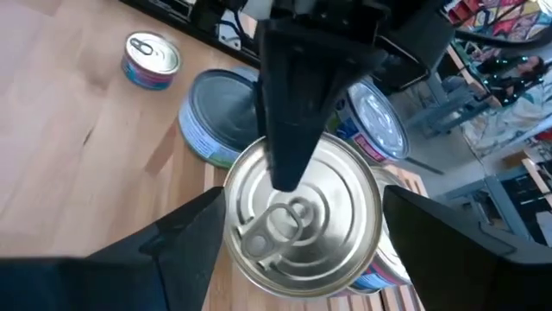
Q: How much should the end effector move right or left, up or down, and forward or back to get to the gold-topped tin located at [301, 215] (inches)? A rough figure will do. Use signs: + is left and up and forward.
A: [0, -1, 1]
